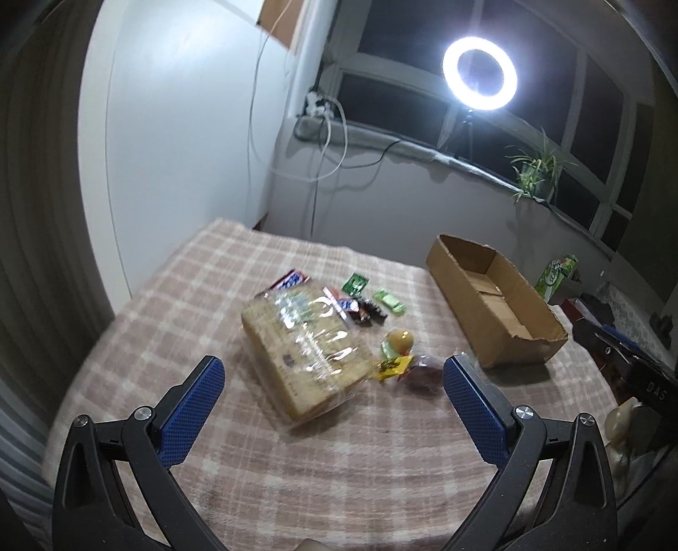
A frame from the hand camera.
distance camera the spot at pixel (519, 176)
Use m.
Looks like 0.612 m.

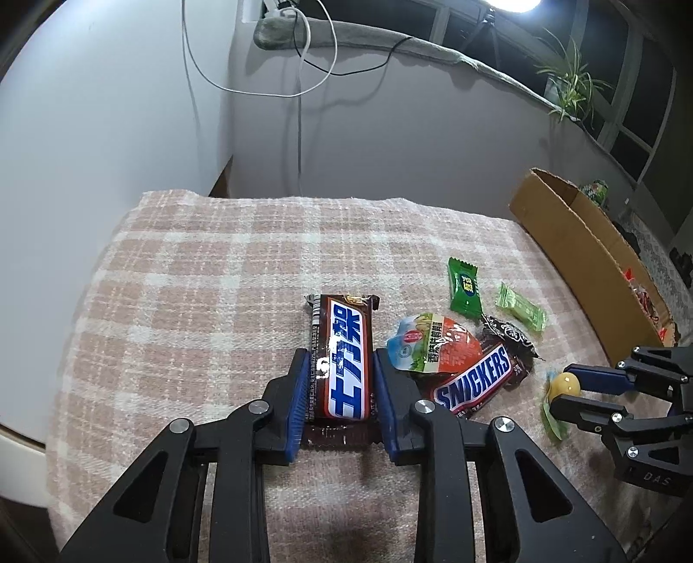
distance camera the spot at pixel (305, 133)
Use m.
Looks like 0.509 m.

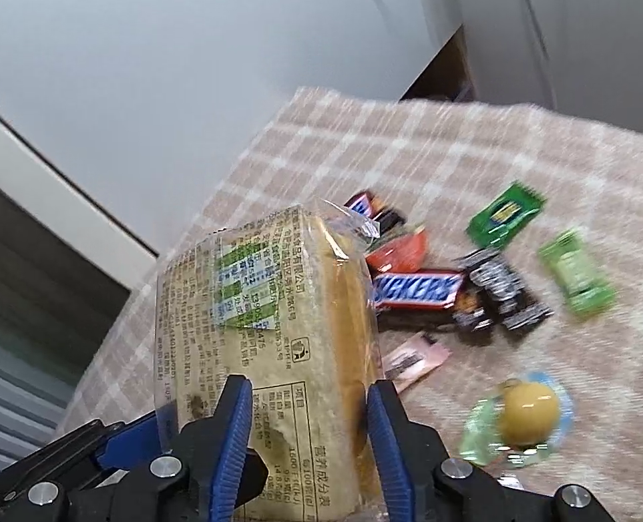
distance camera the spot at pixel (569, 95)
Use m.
Looks like 0.571 m.

